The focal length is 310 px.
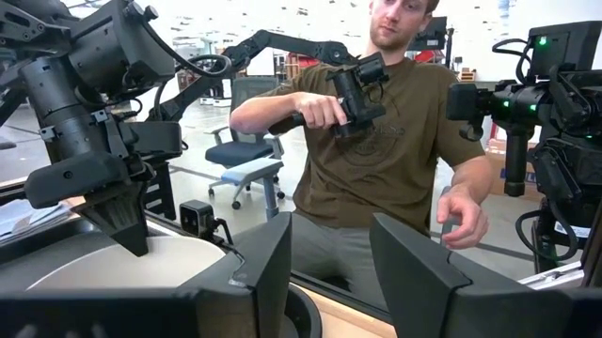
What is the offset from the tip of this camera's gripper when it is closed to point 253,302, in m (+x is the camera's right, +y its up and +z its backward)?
(-0.019, -0.005, 0.054)

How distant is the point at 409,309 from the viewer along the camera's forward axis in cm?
7.5

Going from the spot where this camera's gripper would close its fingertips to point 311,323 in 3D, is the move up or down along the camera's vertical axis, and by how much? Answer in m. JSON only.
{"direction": "down", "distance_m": 0.128}

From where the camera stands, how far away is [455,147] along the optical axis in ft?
2.18

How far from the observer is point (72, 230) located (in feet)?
1.57

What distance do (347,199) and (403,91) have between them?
0.906 ft

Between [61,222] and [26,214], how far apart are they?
10.2 centimetres

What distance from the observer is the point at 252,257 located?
70 millimetres

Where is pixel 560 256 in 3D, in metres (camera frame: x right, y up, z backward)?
(0.313, -0.104, -0.367)

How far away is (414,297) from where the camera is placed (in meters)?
0.07

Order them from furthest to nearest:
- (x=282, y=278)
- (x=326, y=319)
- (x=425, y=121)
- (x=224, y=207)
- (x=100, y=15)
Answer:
1. (x=224, y=207)
2. (x=425, y=121)
3. (x=326, y=319)
4. (x=100, y=15)
5. (x=282, y=278)

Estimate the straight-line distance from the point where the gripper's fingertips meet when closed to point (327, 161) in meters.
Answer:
0.63

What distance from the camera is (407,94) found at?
670mm

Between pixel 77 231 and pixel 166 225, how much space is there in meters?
0.14

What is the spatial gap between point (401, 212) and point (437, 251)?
0.68 m

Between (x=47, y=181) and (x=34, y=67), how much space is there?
4.42 inches

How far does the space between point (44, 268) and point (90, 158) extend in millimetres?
286

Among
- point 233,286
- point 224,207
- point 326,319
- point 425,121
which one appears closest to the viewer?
point 233,286

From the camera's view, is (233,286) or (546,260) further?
(546,260)

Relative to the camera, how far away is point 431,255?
7.1 centimetres

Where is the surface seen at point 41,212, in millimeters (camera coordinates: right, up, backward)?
(-456, -71, -524)

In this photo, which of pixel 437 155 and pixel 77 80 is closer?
pixel 77 80

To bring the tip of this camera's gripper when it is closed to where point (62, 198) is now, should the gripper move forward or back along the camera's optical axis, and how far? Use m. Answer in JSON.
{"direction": "forward", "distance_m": 0.117}

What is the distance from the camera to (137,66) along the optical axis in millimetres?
265

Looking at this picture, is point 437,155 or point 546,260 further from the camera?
point 437,155

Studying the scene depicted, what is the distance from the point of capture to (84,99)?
271 millimetres

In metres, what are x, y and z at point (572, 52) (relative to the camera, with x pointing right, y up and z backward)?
(0.303, 0.136, -0.340)
